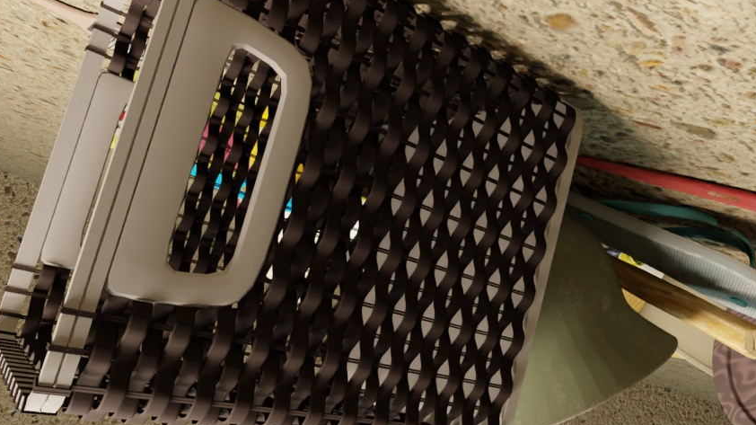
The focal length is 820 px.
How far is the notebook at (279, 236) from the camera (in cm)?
107.6
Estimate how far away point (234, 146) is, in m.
0.79
